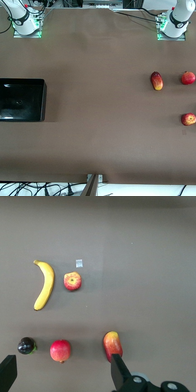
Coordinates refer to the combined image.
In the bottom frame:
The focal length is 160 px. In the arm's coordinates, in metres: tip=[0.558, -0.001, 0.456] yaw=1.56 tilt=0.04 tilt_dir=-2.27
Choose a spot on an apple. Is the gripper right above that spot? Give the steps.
Apple: pixel (72, 281)
Spot straight below the gripper: (76, 305)
Gap right in the picture ≈ -0.009 m
Gap up in the picture ≈ 0.092 m
Picture right, in the arm's axes = (cos(yaw), sin(yaw)) = (cos(1.56), sin(1.56)) = (0.011, 1.000)
Picture up, in the arm's axes = (-sin(yaw), cos(yaw)) = (-1.000, 0.011)
Move = gap right × picture right + gap up × picture up = -0.009 × (0.011, 1.000) + 0.092 × (-1.000, 0.011) = (-0.092, -0.008) m
Target = tip + move = (0.558, -0.001) + (-0.092, -0.008) = (0.466, -0.009) m
Distance to move = √((-0.092)² + (-0.008)²) = 0.092 m
Lined up (within 0.02 m)? 0.092 ≥ 0.02, so no
